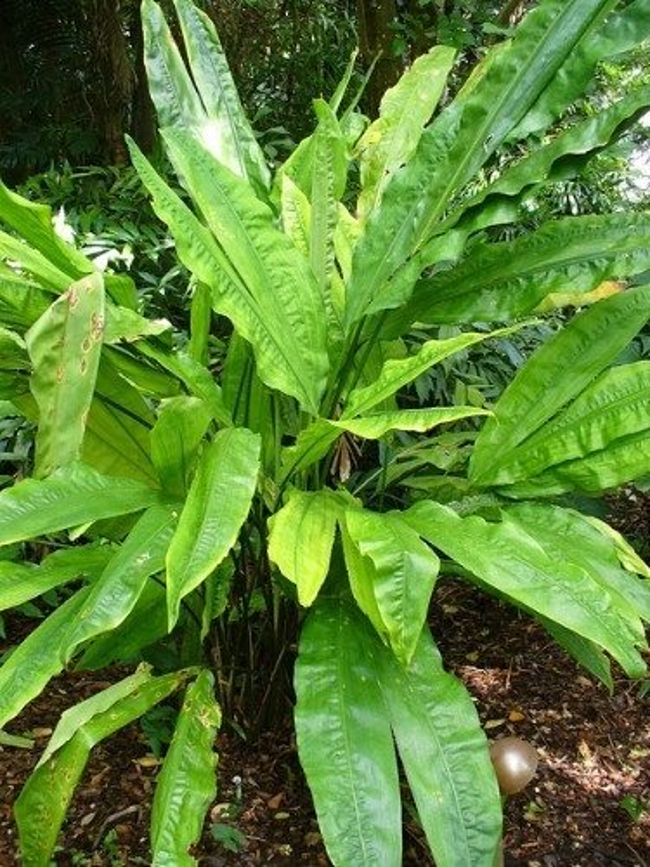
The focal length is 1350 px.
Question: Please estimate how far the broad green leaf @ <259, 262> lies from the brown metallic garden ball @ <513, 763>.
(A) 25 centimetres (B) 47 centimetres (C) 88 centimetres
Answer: (C) 88 centimetres

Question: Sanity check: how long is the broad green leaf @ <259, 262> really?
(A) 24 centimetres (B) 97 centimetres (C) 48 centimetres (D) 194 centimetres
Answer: (C) 48 centimetres

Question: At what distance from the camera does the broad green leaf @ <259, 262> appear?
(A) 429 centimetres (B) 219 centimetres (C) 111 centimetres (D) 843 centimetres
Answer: (B) 219 centimetres

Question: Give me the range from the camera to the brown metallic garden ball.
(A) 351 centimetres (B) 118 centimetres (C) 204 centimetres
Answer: (C) 204 centimetres

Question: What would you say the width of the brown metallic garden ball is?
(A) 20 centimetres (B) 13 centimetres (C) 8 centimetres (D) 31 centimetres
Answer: (C) 8 centimetres

